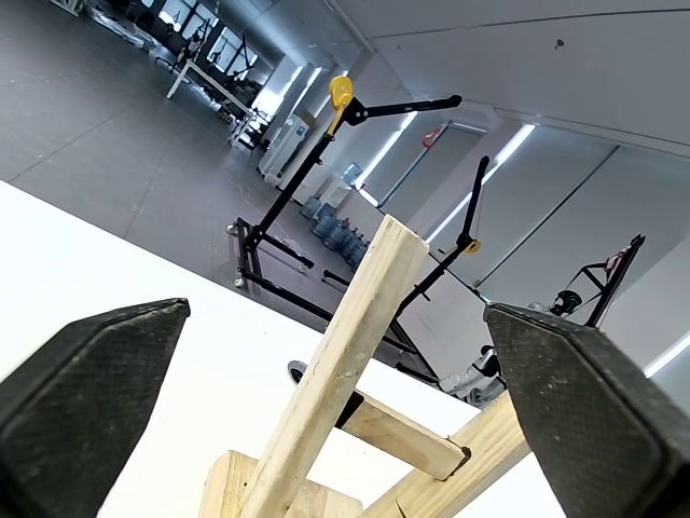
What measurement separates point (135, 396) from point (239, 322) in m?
0.373

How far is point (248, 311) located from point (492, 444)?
355 mm

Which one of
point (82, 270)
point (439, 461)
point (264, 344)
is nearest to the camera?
point (439, 461)

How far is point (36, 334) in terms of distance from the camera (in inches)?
9.58

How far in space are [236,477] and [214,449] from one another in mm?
43

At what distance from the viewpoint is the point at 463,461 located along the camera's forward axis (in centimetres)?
21.6

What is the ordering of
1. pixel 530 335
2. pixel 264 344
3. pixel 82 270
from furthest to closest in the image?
pixel 264 344, pixel 82 270, pixel 530 335

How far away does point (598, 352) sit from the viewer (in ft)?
0.204

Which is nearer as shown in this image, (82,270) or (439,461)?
(439,461)

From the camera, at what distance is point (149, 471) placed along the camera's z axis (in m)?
0.222

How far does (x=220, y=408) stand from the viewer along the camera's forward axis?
1.001ft

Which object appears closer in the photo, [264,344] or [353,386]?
[353,386]

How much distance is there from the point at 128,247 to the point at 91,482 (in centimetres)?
40.1

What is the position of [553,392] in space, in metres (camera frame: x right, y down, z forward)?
(0.044, 0.023, 0.069)

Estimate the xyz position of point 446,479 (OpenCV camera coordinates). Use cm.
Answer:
(6.9, 13.2, 22.0)

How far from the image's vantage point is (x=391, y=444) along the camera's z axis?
200mm

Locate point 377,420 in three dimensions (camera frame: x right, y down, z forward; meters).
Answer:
(0.019, 0.080, 0.192)

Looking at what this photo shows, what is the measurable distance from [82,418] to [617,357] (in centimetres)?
9.9

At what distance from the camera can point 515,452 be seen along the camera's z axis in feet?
0.654

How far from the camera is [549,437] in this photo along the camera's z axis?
70mm

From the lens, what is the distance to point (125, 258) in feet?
1.237

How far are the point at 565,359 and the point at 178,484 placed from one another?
0.853 ft

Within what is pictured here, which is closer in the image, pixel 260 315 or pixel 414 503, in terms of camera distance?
pixel 414 503
